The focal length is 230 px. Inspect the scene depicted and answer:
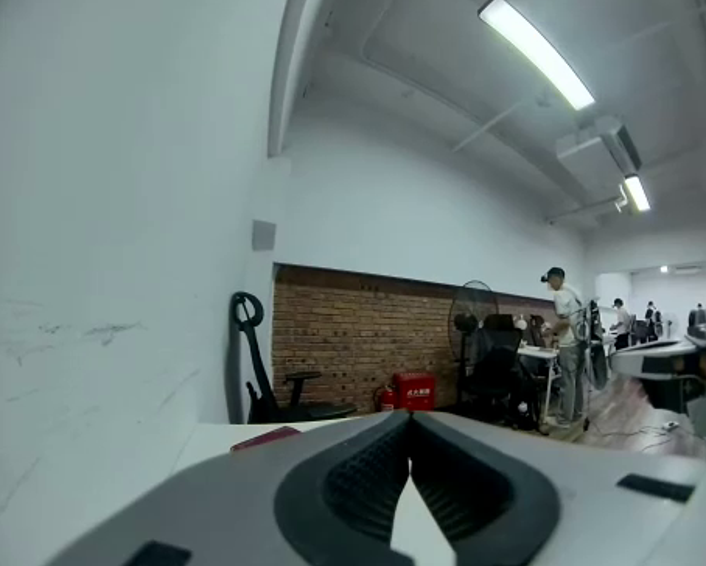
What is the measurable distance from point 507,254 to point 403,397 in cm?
223.7

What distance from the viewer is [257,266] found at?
5.571 ft

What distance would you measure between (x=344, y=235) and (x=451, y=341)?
5.145 feet

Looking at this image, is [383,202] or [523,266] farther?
[523,266]

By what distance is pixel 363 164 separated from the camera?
207.8cm

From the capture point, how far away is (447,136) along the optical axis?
238.2cm

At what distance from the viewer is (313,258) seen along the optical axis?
1882mm

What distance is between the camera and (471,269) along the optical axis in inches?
94.67

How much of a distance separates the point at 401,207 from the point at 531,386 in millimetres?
2242

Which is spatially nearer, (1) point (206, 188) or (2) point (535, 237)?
(1) point (206, 188)

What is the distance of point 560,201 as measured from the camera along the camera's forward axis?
3.01 meters

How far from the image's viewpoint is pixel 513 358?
6.686ft

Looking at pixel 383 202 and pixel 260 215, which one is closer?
pixel 260 215

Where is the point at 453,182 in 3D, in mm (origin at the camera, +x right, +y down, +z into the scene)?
(1101, -1175, 2418)

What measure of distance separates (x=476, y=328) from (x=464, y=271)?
69.6 centimetres

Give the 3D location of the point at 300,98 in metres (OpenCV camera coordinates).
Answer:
(-0.557, -1.703, 1.941)

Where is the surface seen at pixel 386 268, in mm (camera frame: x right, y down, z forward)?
(293, -133, 2078)

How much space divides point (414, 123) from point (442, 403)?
3170mm

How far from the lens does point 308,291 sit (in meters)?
1.99

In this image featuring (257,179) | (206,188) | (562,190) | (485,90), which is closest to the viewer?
(206,188)

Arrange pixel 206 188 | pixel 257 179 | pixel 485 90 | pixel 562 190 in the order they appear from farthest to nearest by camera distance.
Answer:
pixel 562 190 → pixel 485 90 → pixel 257 179 → pixel 206 188

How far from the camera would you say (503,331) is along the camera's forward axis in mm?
2184

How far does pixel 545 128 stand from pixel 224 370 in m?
3.60
